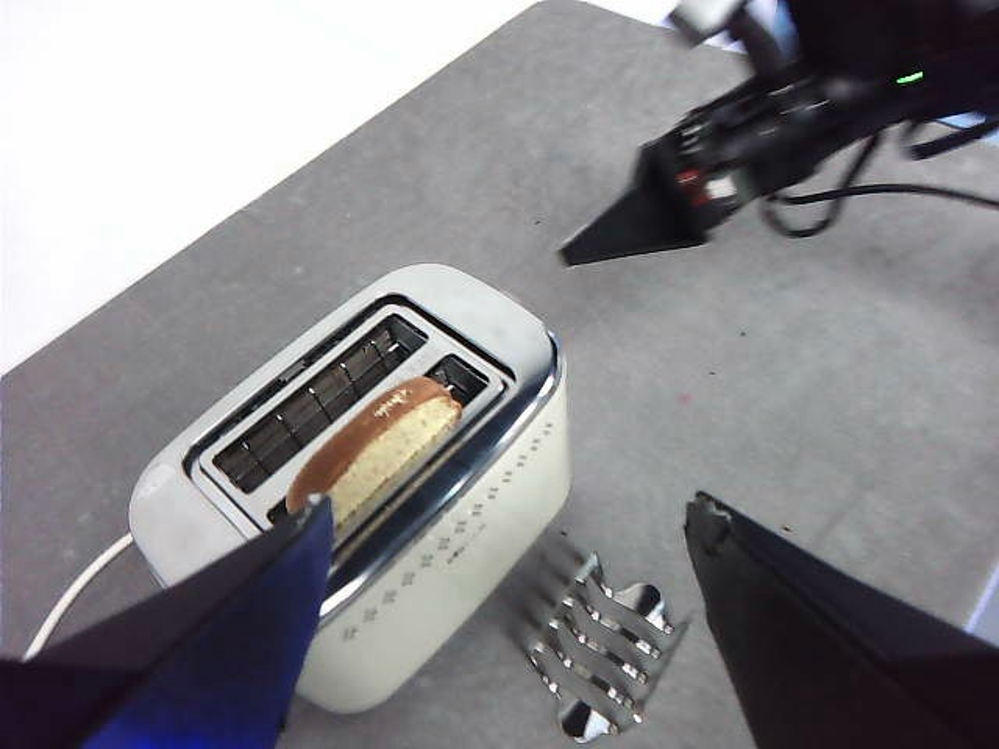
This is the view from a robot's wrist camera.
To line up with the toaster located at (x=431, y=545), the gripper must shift left.
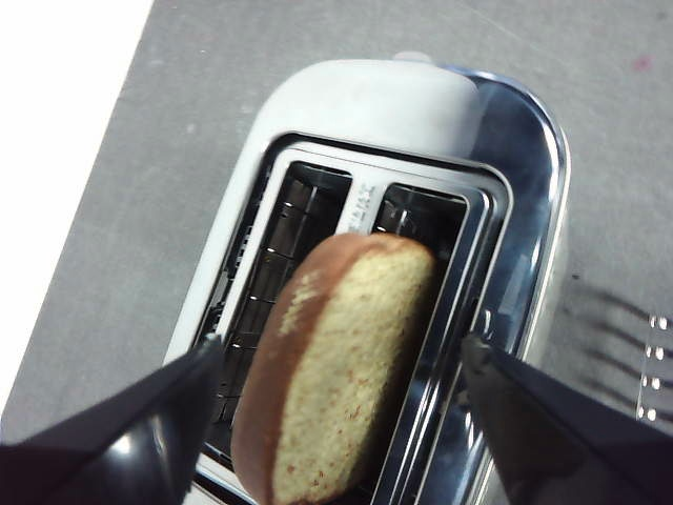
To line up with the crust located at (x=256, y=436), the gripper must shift left.
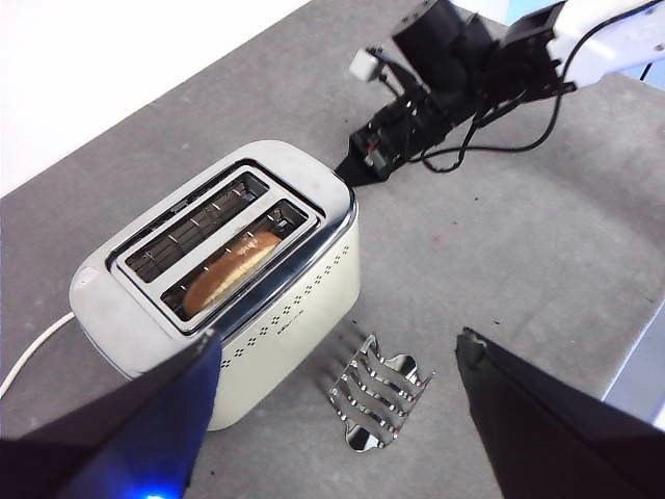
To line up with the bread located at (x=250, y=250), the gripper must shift left.
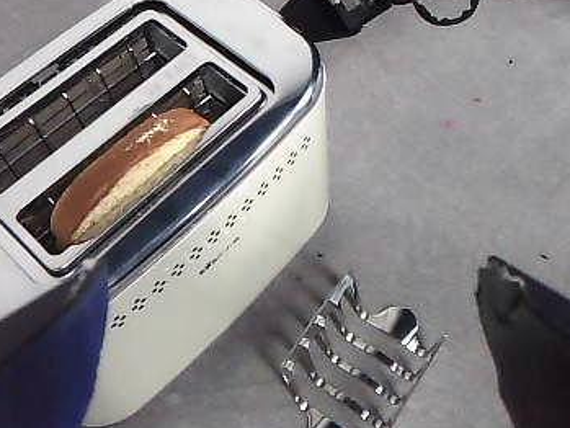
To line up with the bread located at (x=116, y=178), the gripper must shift left.
